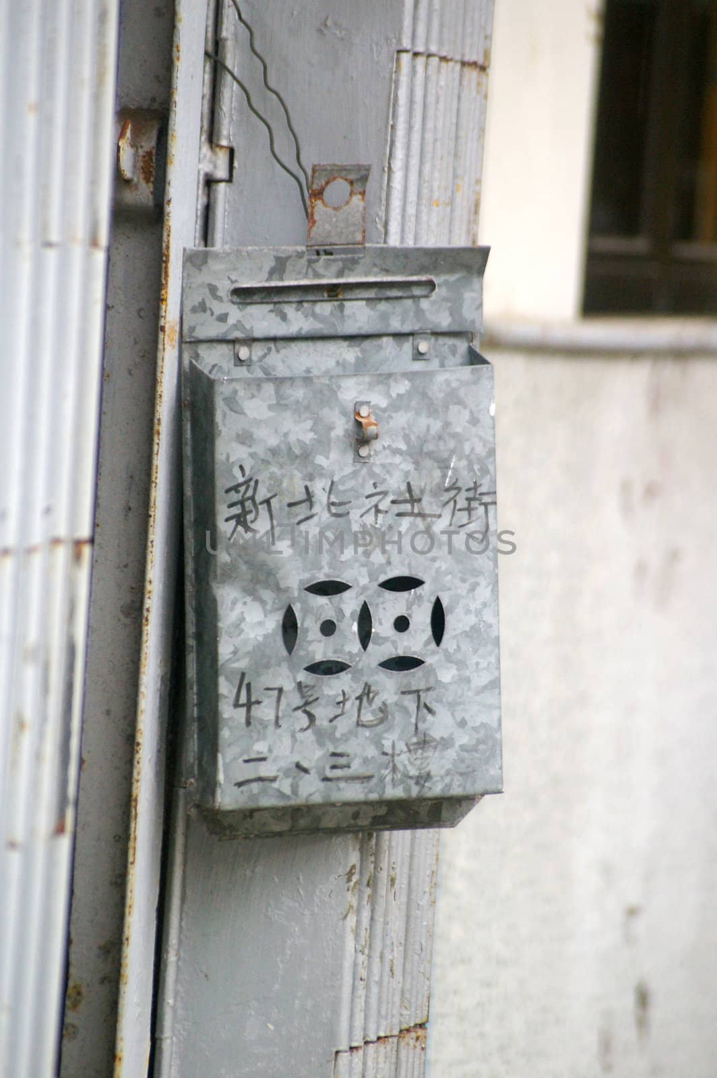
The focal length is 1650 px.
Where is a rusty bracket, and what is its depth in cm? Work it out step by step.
Position in the image: (138, 162)
Edges: (139, 112), (139, 209)
Size in pixels = 209 - 112 = 97 px
Actual size ≈ 5.5 cm
Depth = focal length · actual size / size in pixels = 1650 · 5.5 / 97 = 93.6 cm
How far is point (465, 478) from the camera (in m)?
0.91
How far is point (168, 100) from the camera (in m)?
0.93
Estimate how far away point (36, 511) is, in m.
0.87
